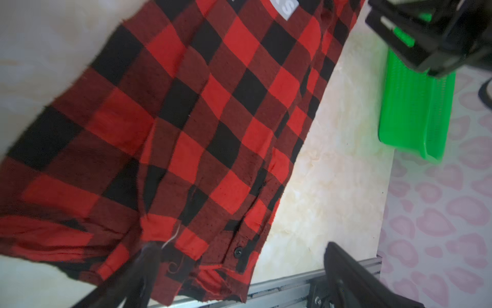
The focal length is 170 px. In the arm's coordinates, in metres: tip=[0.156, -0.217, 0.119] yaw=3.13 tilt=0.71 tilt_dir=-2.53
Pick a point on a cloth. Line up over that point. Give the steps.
Cloth: pixel (164, 148)
Spot straight below the gripper: (182, 201)
Error right in the image ~ -0.015 m
Error up in the image ~ 0.051 m
Image right, in the arm's axes = (cos(yaw), sin(yaw)) = (cos(3.13), sin(3.13)) = (-1.000, 0.012)
Image up, in the arm's axes = (-sin(yaw), cos(yaw)) = (-0.012, -1.000)
Move = error right * image right + error up * image up = -0.015 * (-1.000, 0.012) + 0.051 * (-0.012, -1.000) = (0.014, -0.051) m
New position = tip + move = (0.156, -0.217) + (0.014, -0.051) = (0.170, -0.268) m
Length of the move = sqrt(0.014**2 + (-0.051)**2) = 0.053 m
Lined up before the move (within 0.02 m)? 0.053 >= 0.02, so no
